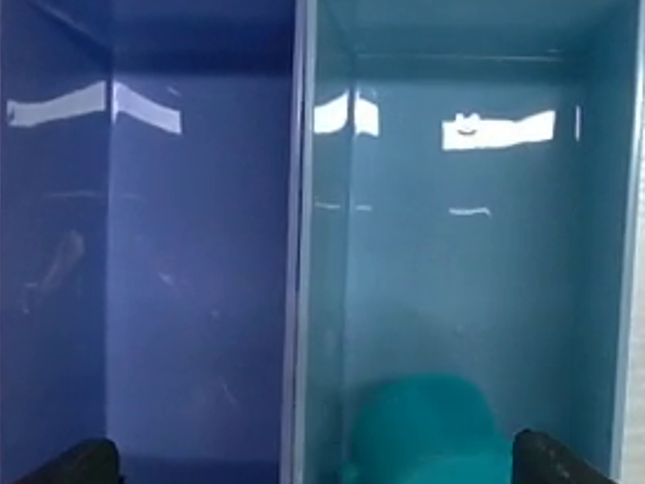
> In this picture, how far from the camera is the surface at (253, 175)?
Estimated at 284 millimetres.
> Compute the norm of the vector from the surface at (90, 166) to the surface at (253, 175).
The distance is about 47 millimetres.
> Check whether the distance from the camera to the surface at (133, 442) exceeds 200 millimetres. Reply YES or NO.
YES
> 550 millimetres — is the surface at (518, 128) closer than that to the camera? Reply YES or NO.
YES
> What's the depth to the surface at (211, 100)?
About 286 millimetres.
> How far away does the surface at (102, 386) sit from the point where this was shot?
I'd say 287 millimetres.
